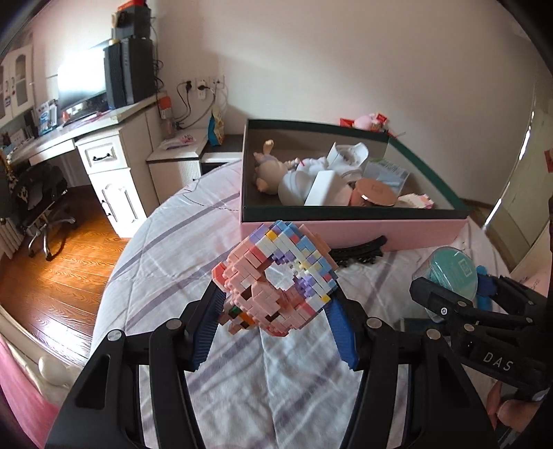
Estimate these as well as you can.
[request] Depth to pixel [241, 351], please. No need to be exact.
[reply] The camera is 5 in from pixel [241, 351].
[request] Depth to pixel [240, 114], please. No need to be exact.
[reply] The camera is 46 in from pixel [240, 114].
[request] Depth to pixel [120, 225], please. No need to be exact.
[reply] The camera is 40 in from pixel [120, 225].
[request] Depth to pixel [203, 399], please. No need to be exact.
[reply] The camera is 4 in from pixel [203, 399].
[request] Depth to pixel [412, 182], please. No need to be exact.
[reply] The camera is 12 in from pixel [412, 182].
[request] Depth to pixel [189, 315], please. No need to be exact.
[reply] The camera is 3 in from pixel [189, 315].
